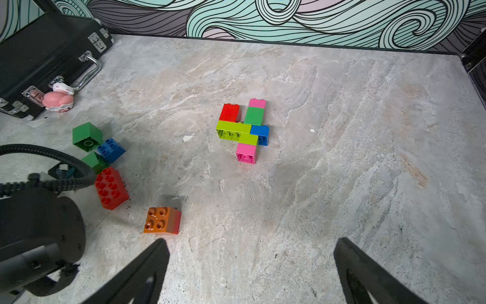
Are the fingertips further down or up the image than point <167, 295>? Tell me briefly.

The fingertips are further up in the image.

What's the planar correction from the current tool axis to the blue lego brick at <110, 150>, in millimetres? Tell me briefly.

You'd move 261 mm left and 55 mm down.

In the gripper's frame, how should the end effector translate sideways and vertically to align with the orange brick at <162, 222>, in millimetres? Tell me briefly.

The gripper should go 117 mm left and 99 mm down.

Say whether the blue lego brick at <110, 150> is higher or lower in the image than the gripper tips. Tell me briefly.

In the image, the blue lego brick at <110, 150> appears higher than the gripper tips.

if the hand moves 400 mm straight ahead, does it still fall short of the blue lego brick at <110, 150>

No

